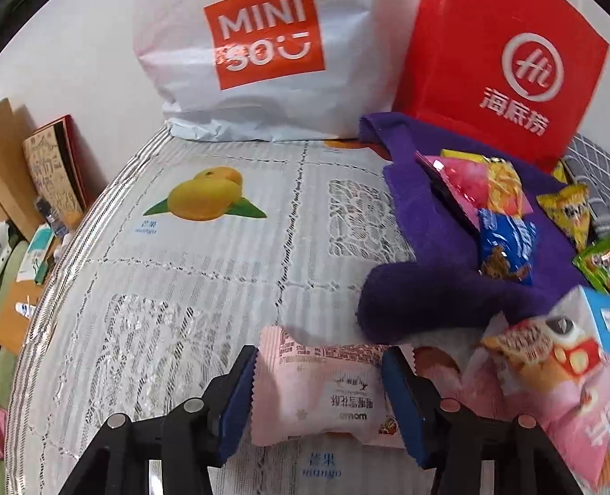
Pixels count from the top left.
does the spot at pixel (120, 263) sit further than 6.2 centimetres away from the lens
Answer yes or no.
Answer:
Yes
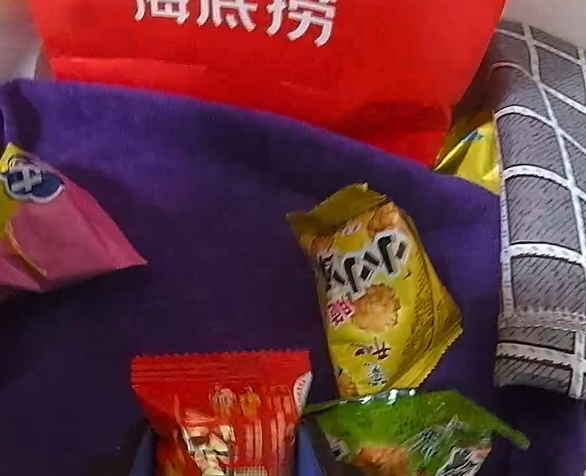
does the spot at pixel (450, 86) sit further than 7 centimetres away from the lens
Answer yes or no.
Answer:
Yes
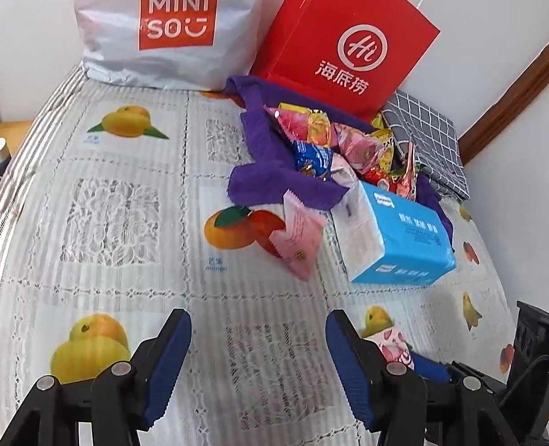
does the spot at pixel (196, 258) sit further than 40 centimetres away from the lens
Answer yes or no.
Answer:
No
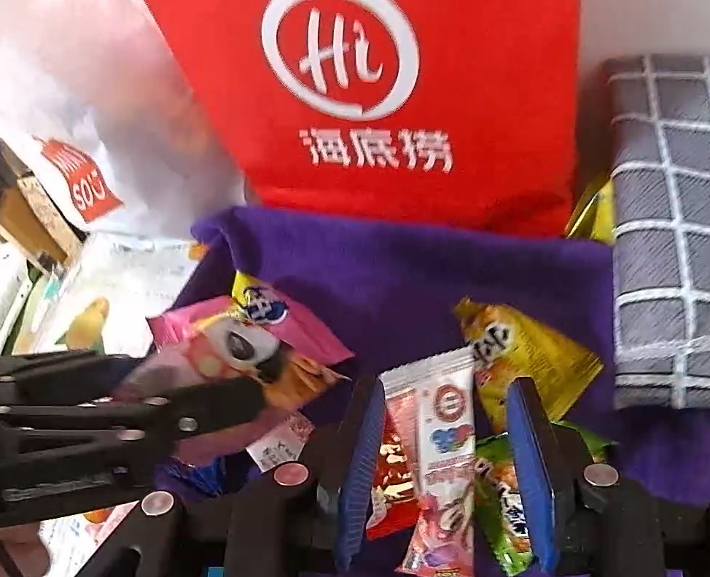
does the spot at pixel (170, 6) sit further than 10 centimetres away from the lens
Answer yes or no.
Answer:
Yes
